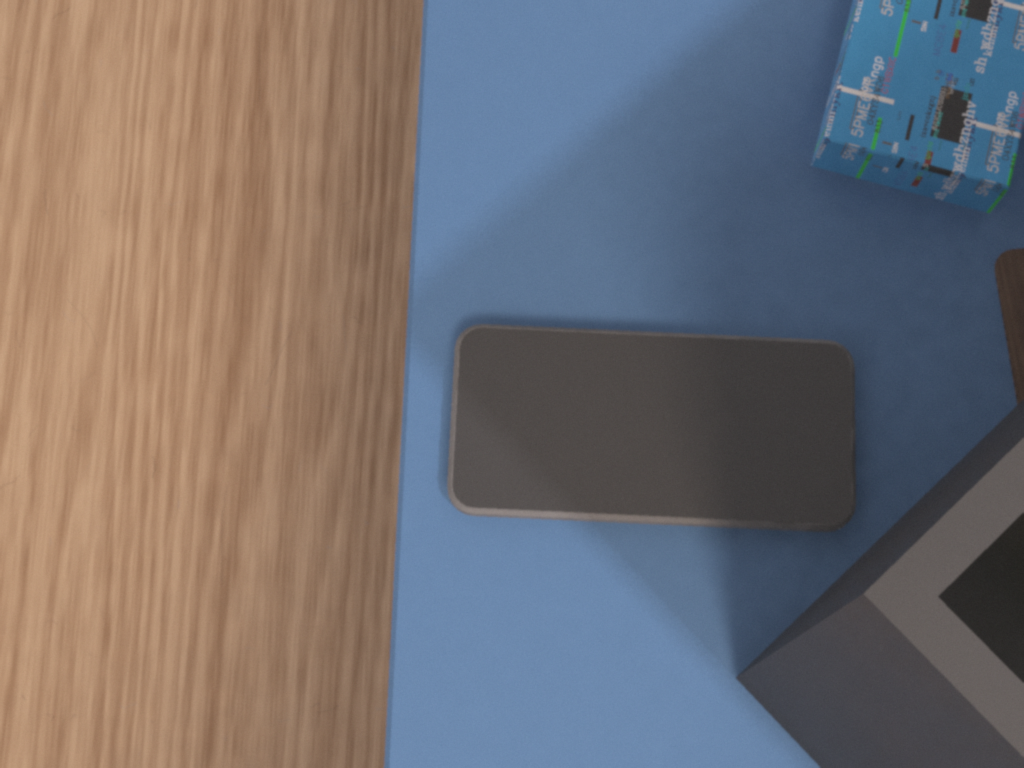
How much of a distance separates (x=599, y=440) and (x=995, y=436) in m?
0.148

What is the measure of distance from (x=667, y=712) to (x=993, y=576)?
0.437 ft

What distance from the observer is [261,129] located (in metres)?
1.370

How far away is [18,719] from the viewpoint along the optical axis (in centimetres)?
124.5

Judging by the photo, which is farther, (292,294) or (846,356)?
(292,294)

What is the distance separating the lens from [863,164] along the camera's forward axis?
66.6cm

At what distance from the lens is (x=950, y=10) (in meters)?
0.670

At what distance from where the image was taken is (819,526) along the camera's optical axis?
2.085 feet

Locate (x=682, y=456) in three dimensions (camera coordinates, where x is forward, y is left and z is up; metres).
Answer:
(0.641, -0.065, -0.027)

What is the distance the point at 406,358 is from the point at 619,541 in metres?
0.109

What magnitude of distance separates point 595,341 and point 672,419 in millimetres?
42

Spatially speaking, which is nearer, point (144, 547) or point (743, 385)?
point (743, 385)

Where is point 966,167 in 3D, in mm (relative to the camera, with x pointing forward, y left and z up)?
(652, -175, 83)

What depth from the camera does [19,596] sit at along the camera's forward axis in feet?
4.162

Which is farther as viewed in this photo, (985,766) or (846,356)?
(846,356)

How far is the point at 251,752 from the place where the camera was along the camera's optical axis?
1241 mm

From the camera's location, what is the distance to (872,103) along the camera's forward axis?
0.659m
